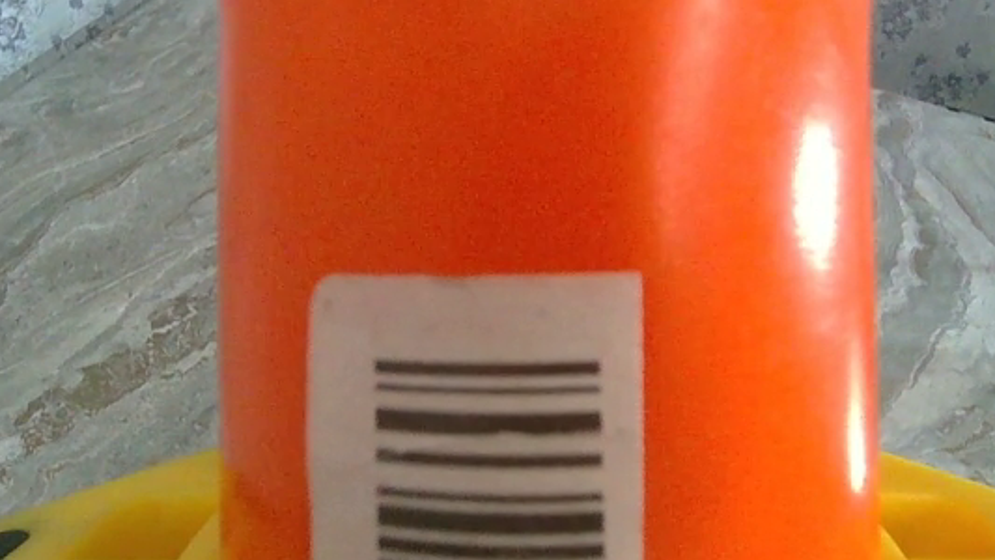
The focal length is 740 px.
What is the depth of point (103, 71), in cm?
51.7
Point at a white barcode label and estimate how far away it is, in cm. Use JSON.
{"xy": [475, 402], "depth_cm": 4.6}
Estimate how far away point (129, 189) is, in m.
0.440
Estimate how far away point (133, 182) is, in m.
0.444
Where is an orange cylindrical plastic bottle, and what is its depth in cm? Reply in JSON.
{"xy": [519, 51], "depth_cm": 4.5}
